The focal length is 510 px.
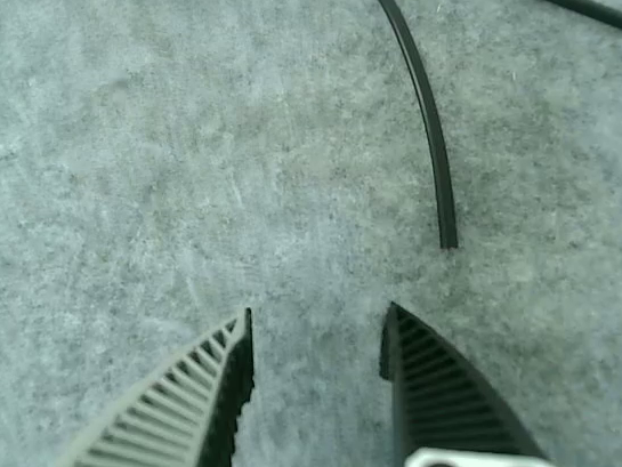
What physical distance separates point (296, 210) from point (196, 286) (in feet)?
0.131

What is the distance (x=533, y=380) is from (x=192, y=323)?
103mm

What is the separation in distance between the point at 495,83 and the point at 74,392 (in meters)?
0.170

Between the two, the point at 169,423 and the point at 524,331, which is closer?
the point at 169,423

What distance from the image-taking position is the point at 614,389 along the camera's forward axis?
0.150m

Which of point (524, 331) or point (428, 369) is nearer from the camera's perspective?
point (428, 369)

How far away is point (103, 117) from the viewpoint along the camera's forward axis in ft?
0.596

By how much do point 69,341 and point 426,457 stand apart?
0.399 ft

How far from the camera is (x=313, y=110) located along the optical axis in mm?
180

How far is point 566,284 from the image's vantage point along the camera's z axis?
16.0cm

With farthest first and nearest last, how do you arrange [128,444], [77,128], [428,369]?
1. [77,128]
2. [428,369]
3. [128,444]

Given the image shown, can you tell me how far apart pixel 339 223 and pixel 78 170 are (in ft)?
0.298

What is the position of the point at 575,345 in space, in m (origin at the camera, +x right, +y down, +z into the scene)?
(0.079, 0.033, 0.154)

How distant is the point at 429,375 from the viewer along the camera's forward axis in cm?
10.5

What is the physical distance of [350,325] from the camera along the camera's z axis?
157mm

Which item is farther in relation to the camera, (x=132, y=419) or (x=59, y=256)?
(x=59, y=256)

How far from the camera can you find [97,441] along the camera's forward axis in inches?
3.34

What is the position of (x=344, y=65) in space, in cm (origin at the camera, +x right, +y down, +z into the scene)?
(1.2, -6.0, 18.5)

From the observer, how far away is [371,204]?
16.9 cm

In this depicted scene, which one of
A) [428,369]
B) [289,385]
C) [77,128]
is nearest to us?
[428,369]

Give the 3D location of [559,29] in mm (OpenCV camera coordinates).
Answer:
(90, -74, 187)

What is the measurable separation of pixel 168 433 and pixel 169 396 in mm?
11

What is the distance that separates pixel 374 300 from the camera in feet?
0.523
